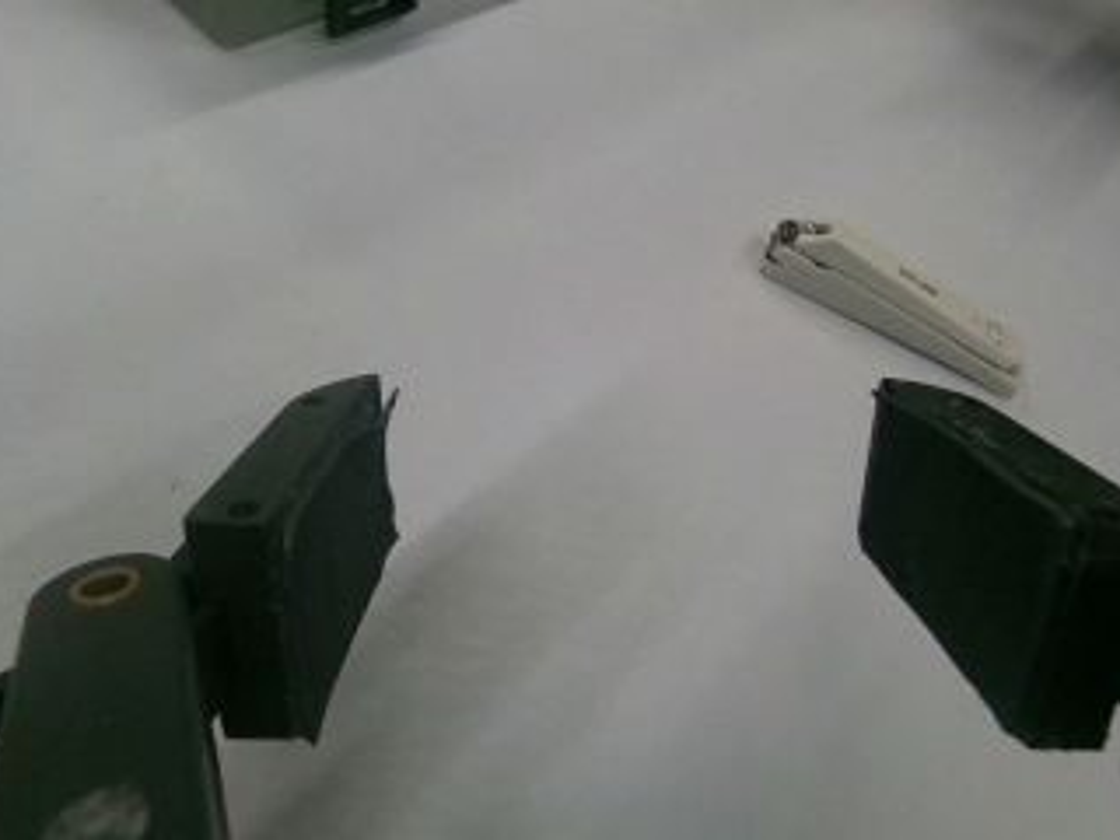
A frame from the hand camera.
Question: Compute the real length of the small clip at x=824, y=260. I need it in centimeters. Answer in a sentence.
Answer: It measures roughly 6.7 centimetres.

Question: I'd like the distance from the camera to the small clip at x=824, y=260. I need it in centimeters. Tell me briefly.
Answer: About 17.8 centimetres.

Question: Does the small clip at x=824, y=260 surpass 3.9 centimetres in width? Write 1 for yes and 0 for no.
Answer: 0

